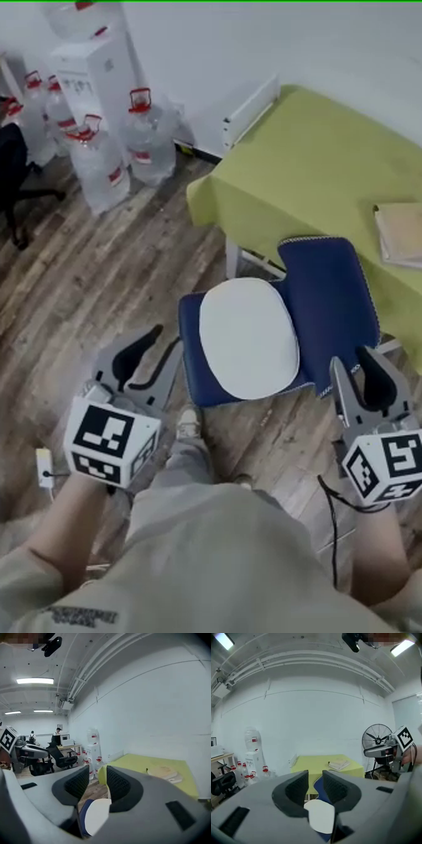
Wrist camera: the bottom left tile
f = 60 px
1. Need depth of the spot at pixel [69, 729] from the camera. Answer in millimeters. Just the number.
4809
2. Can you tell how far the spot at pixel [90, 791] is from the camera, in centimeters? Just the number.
112.2
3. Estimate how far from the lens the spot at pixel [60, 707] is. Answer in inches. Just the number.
126.3
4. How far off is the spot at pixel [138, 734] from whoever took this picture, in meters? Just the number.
1.047
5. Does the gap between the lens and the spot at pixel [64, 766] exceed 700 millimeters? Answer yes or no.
yes
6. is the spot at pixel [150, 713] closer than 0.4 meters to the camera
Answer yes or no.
no
